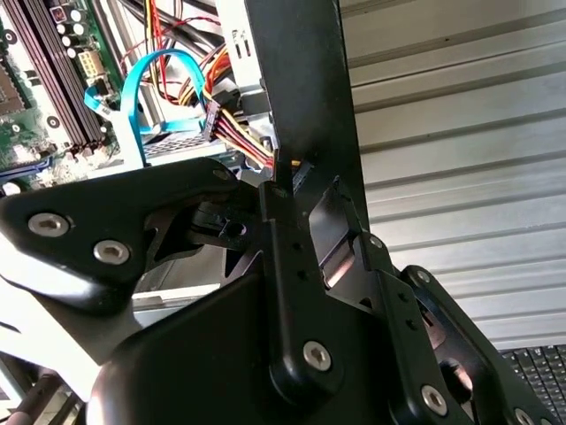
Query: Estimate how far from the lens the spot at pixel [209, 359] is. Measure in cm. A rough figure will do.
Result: 6
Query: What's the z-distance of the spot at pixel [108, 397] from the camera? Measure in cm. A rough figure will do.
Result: 5
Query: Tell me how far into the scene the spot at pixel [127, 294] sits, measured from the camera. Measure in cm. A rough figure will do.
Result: 7
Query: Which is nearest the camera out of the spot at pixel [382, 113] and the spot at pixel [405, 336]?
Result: spot at pixel [405, 336]
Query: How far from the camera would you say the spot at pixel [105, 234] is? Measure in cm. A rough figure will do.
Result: 7
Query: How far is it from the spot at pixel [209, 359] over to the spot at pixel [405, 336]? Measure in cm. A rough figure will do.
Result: 5
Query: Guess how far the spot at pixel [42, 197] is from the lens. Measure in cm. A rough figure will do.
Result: 7
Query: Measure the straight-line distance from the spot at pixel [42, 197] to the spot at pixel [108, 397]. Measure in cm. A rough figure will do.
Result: 4
